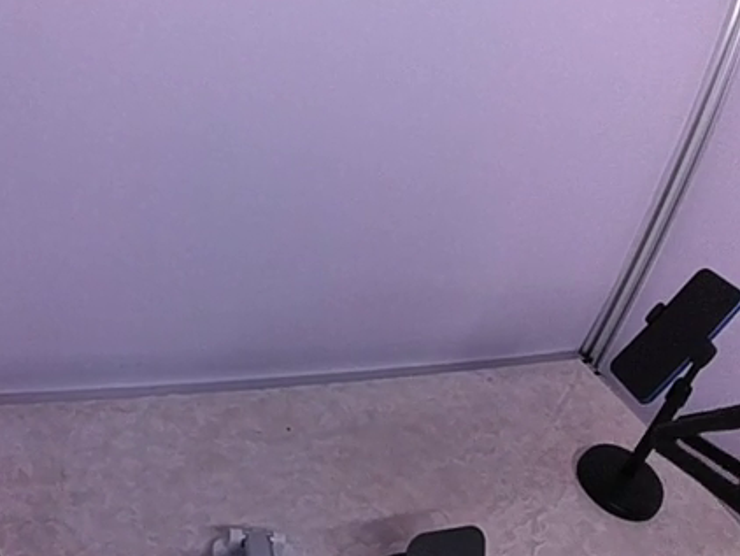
Is the camera closer to point (290, 491) than to point (590, 92)? yes
Is the camera closer to point (23, 18) than to point (547, 71)? yes
Is the camera closer to point (104, 506) than to point (512, 521)? yes
Say the depth of point (149, 46). In mm, please. Roughly is fine. Spell it out. four hundred forty-six millimetres
Distance of point (290, 491) relative to point (547, 71) (mm)? Roughly is fine. Spell it out. five hundred three millimetres
